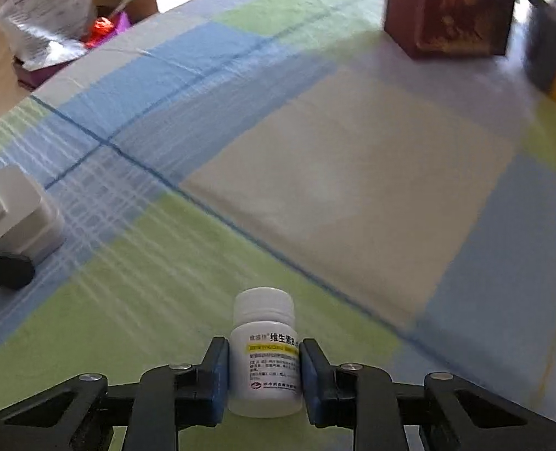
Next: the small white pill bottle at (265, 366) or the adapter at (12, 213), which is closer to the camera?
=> small white pill bottle
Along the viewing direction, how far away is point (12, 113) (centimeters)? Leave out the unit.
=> 26.0
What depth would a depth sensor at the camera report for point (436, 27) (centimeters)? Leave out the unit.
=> 28.4
